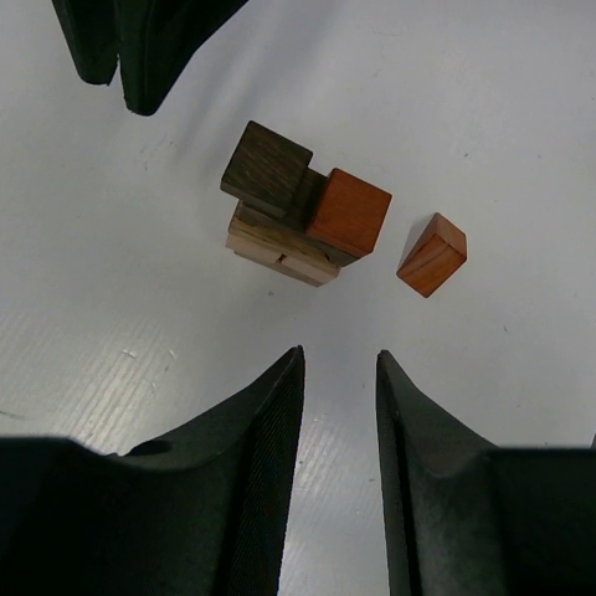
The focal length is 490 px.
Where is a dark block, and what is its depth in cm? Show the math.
Position in the image: (266, 168)
Edges: (250, 205), (284, 138)
Apparent size = sqrt((284 - 250)**2 + (205 - 138)**2) = 75 px
Physical size ~ 3.2 cm
Depth = focal length * physical size / apparent size = 490 * 3.2 / 75 = 20.9 cm
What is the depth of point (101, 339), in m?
0.285
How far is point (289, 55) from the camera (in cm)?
33.5
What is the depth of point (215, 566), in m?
0.067
